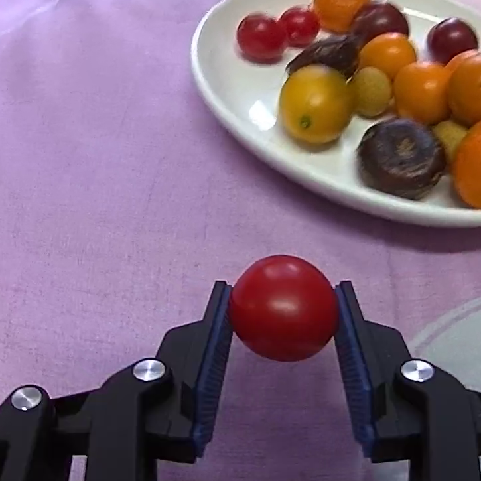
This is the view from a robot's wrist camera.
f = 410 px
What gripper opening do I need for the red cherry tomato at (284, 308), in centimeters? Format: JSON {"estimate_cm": 3.0}
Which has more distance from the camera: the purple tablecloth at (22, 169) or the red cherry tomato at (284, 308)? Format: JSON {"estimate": "purple tablecloth"}
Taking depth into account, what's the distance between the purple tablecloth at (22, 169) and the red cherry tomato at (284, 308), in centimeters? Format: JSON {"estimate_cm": 16.8}
